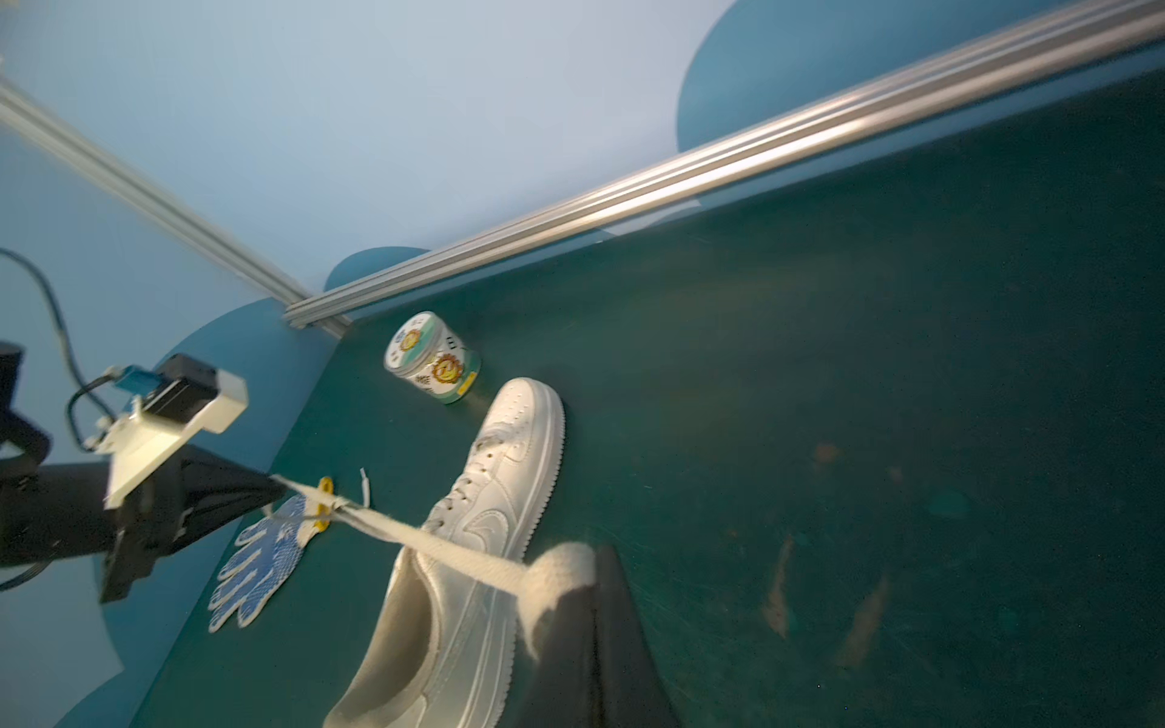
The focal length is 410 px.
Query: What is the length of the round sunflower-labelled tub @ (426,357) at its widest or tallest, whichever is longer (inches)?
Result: 4.4 in
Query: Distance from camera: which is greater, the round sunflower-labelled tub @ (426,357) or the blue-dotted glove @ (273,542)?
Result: the blue-dotted glove
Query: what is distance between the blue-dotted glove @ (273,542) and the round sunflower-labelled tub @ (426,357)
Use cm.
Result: 35.3 cm
